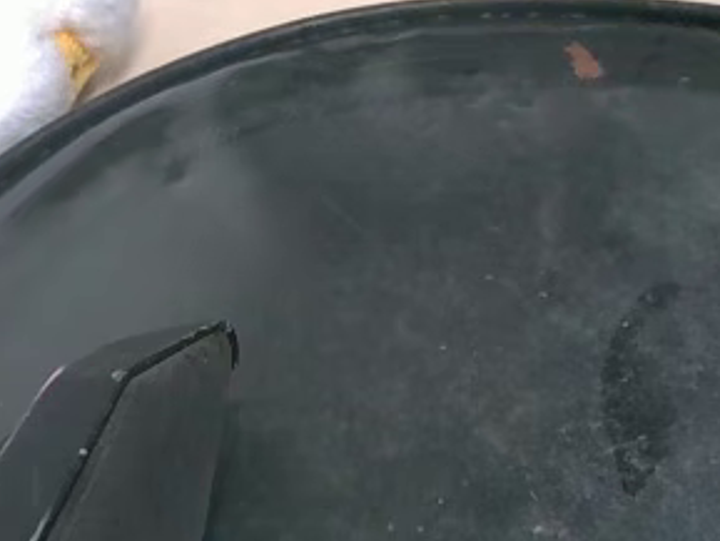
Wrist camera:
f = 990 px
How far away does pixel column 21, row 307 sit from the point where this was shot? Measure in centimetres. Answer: 12.8 centimetres
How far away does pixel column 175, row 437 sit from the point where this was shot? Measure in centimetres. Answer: 9.1 centimetres
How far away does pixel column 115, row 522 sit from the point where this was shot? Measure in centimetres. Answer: 7.3 centimetres
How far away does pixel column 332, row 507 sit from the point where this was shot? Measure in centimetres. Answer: 10.2 centimetres
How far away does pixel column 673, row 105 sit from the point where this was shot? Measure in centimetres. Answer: 12.9 centimetres
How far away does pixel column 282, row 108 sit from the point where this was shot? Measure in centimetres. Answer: 14.3 centimetres
